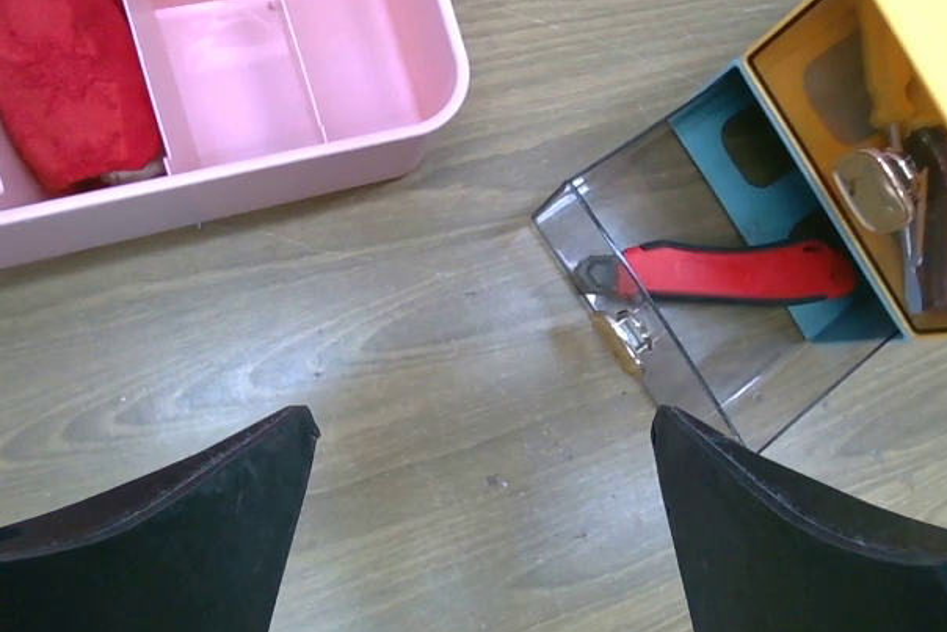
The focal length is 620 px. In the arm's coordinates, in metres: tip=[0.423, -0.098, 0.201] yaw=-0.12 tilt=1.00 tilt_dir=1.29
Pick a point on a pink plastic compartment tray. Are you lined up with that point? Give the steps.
Pink plastic compartment tray: pixel (304, 77)
Where the gripper would land if it went straight down: (413, 415)
Gap right in the picture ~ -0.059 m
Gap up in the picture ~ 0.170 m
Picture right, in the arm's axes = (cos(yaw), sin(yaw)) = (cos(-0.12), sin(-0.12)) = (0.993, -0.120)
Picture up, in the arm's axes = (-sin(yaw), cos(yaw)) = (0.120, 0.993)
Move = gap right * picture right + gap up * picture up = -0.059 * (0.993, -0.120) + 0.170 * (0.120, 0.993) = (-0.038, 0.176) m
Goal = tip + move = (0.423, -0.098) + (-0.038, 0.176) = (0.385, 0.078) m
Distance to move = sqrt((-0.038)**2 + 0.176**2) = 0.180 m
Lined up (within 0.02 m)? 0.180 >= 0.02, so no
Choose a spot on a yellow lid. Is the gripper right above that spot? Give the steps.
Yellow lid: pixel (943, 5)
Where the gripper would land if it went straight down: (413, 415)
Gap right in the picture ~ 0.183 m
Gap up in the picture ~ 0.153 m
Picture right, in the arm's axes = (cos(yaw), sin(yaw)) = (cos(-0.12), sin(-0.12)) = (0.993, -0.120)
Picture up, in the arm's axes = (-sin(yaw), cos(yaw)) = (0.120, 0.993)
Move = gap right * picture right + gap up * picture up = 0.183 * (0.993, -0.120) + 0.153 * (0.120, 0.993) = (0.200, 0.130) m
Goal = tip + move = (0.423, -0.098) + (0.200, 0.130) = (0.623, 0.032) m
Distance to move = sqrt(0.200**2 + 0.130**2) = 0.239 m
Lined up (within 0.02 m)? 0.239 >= 0.02, so no
